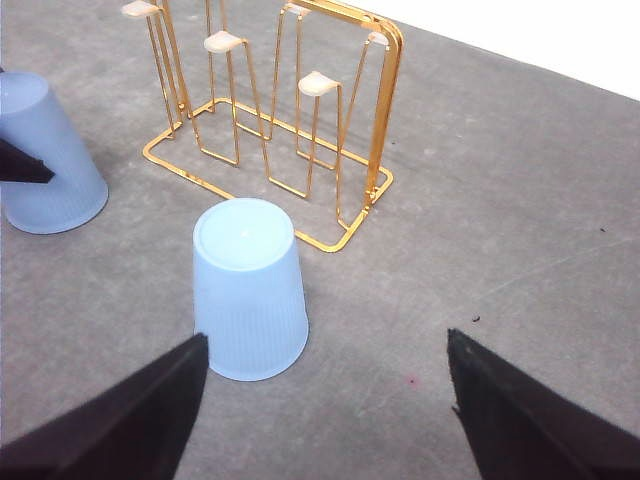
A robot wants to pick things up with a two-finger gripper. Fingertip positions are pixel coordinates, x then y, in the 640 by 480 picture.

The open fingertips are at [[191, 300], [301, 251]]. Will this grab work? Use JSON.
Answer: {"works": true}

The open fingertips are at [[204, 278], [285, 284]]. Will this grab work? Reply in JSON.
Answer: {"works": false, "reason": "too_narrow"}

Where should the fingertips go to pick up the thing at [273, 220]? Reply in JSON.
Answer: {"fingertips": [[176, 283], [314, 269]]}

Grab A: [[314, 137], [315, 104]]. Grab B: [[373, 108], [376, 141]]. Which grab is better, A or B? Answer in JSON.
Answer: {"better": "A", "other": "misses"}

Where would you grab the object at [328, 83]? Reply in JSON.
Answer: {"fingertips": [[301, 99], [333, 140]]}

